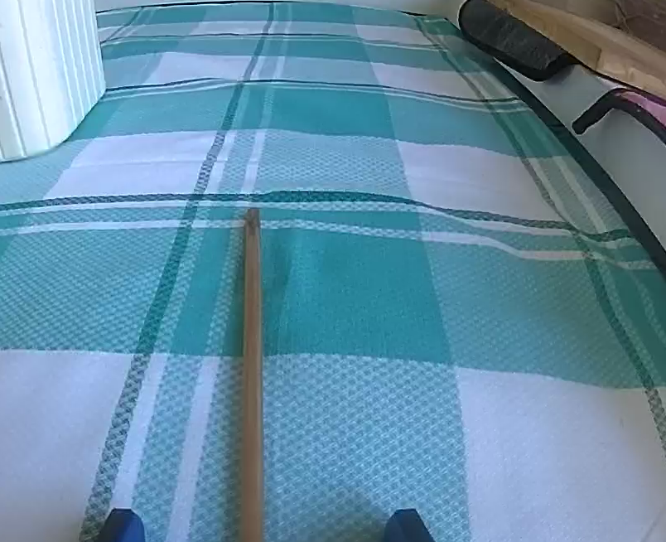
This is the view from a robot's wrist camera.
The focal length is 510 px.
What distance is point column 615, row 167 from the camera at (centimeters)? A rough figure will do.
26 cm
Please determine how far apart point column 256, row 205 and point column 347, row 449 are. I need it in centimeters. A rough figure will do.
12 cm
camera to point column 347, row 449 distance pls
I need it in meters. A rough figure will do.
0.13 m
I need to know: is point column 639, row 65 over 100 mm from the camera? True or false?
true
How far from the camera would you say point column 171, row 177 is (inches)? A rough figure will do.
9 in
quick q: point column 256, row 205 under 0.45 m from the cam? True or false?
true
